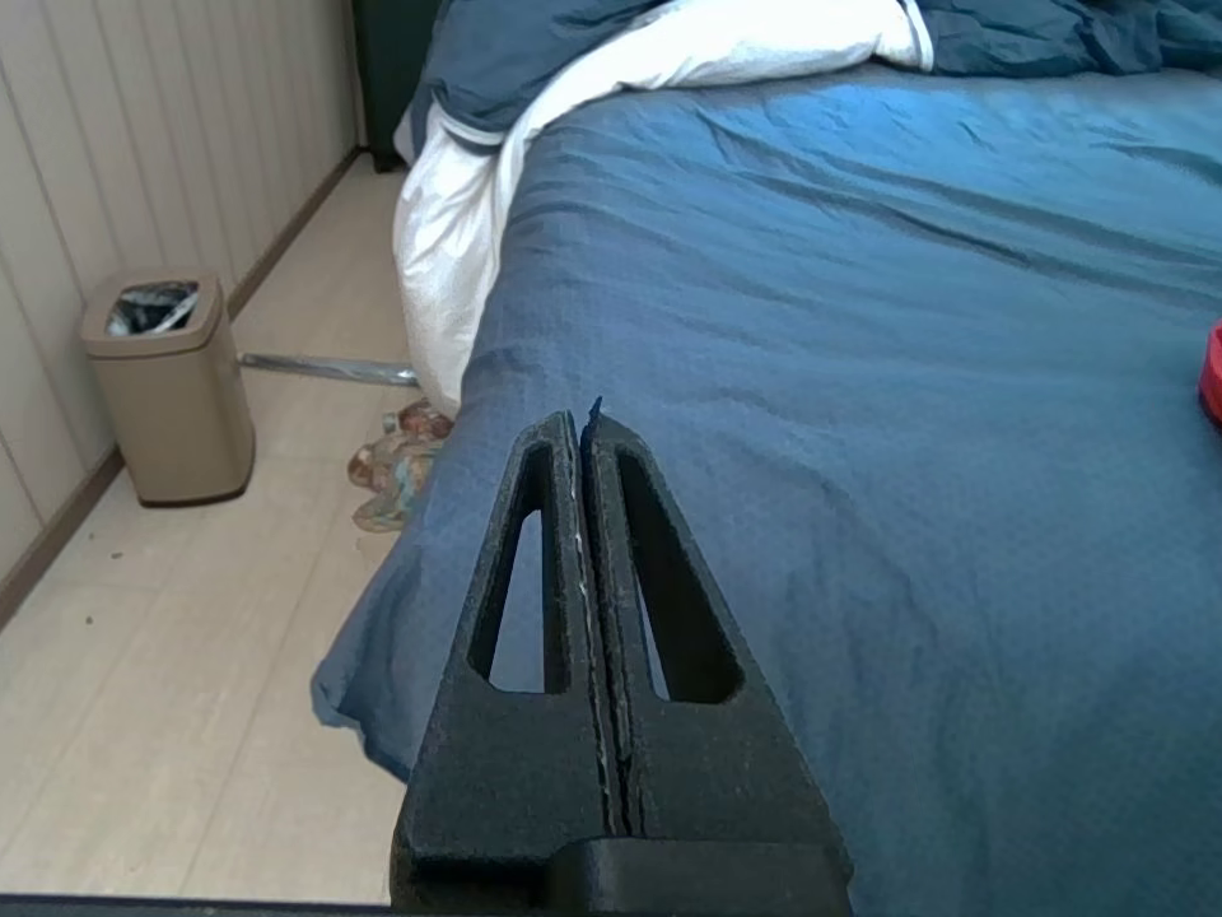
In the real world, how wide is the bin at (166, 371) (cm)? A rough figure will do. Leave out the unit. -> 16
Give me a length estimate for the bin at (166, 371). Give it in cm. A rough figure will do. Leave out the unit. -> 30
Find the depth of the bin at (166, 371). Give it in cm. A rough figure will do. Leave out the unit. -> 95
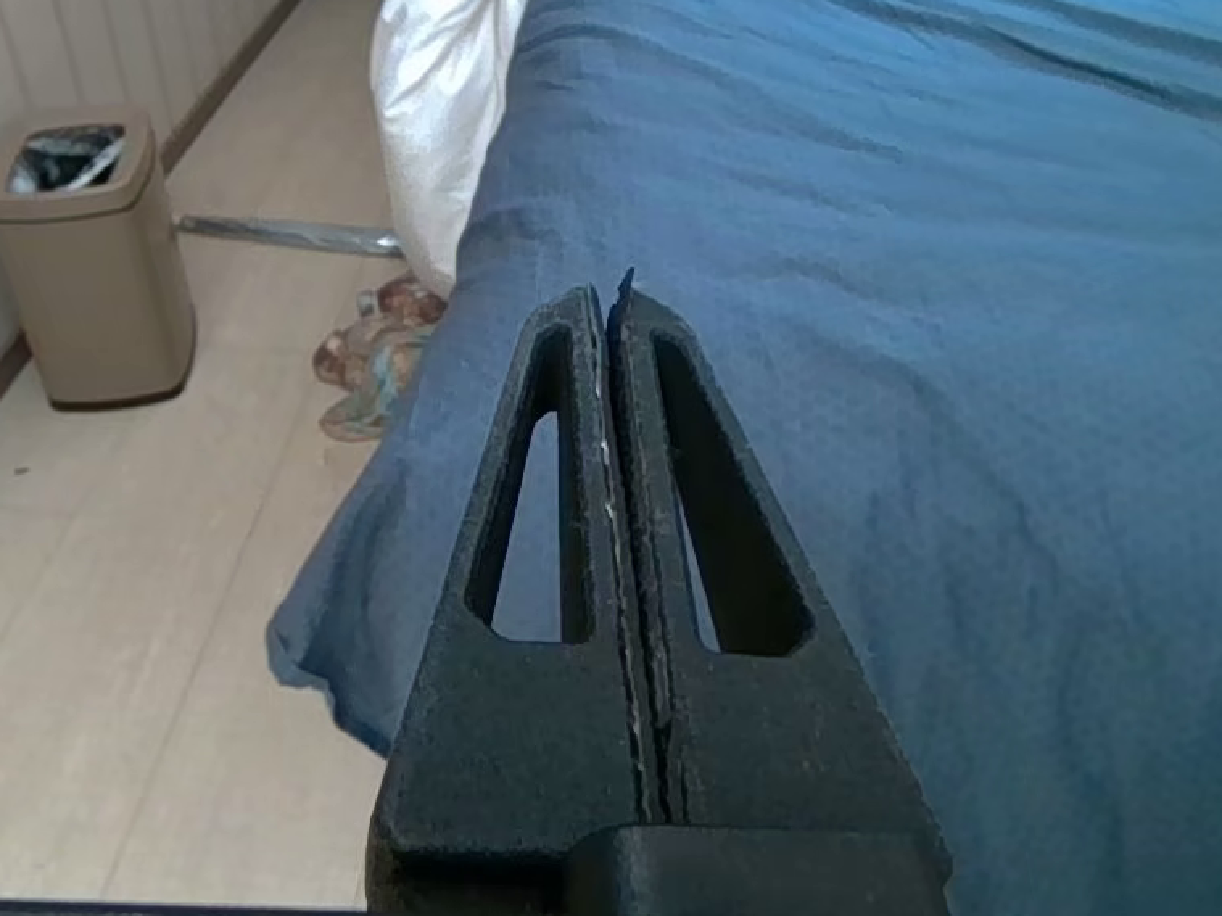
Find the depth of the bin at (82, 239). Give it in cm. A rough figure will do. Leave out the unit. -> 95
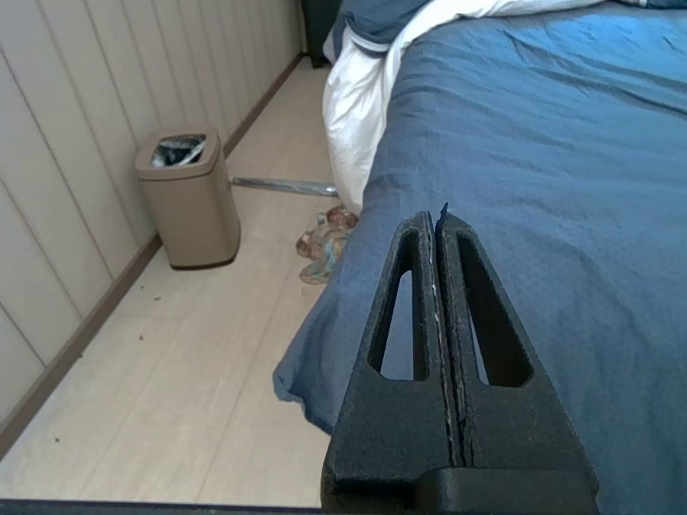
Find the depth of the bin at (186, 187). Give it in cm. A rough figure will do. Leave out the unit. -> 95
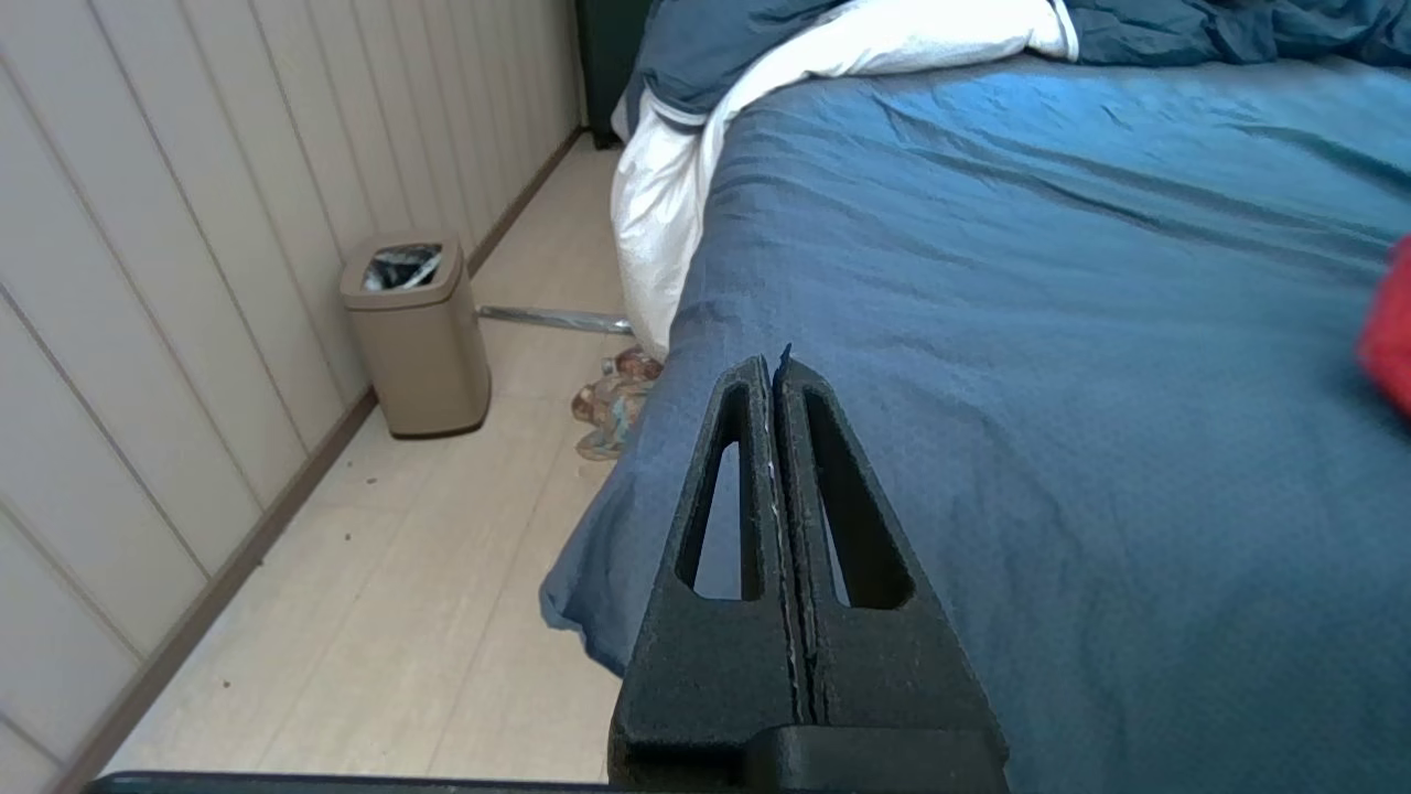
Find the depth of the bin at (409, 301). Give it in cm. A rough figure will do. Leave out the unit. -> 94
